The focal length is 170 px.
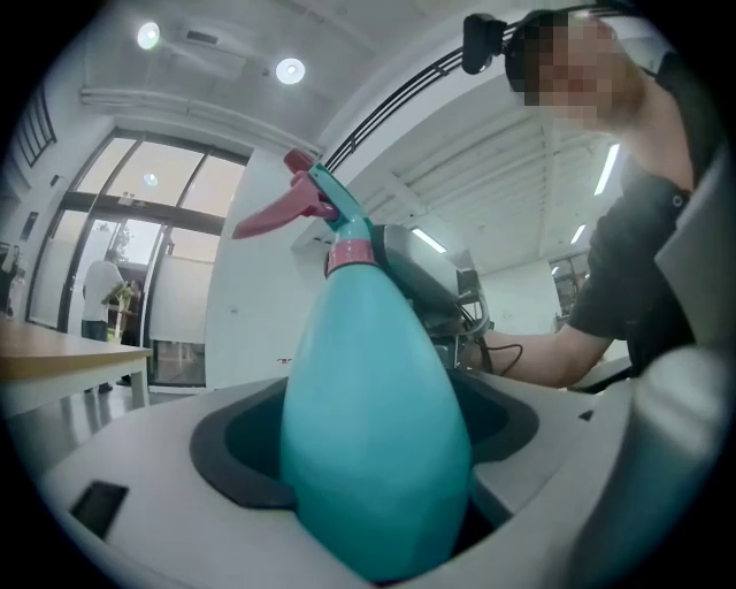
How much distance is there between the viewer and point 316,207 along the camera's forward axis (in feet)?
0.374

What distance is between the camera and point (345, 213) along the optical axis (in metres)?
0.117

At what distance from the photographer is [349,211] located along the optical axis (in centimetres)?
11.9

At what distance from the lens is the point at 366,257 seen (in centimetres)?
9.4

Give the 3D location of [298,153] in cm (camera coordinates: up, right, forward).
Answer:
(12.8, -6.6, 12.8)

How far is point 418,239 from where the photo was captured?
0.110m

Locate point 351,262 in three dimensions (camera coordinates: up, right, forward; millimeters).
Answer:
(15, -10, 90)

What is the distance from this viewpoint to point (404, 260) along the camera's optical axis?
9.7 cm

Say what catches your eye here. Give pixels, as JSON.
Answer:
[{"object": "spray bottle", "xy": [368, 403]}]

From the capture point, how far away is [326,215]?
0.118 meters

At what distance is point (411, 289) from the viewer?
0.108 metres
